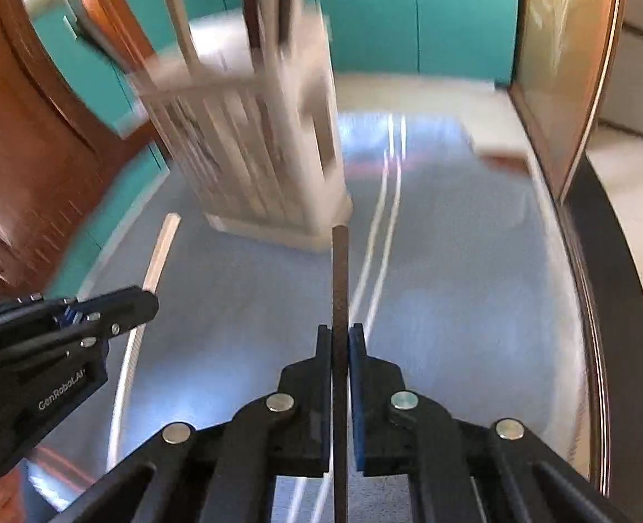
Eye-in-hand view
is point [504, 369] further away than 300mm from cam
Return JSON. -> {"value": false}
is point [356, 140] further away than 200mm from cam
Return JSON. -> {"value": true}
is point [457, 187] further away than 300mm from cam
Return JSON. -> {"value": false}
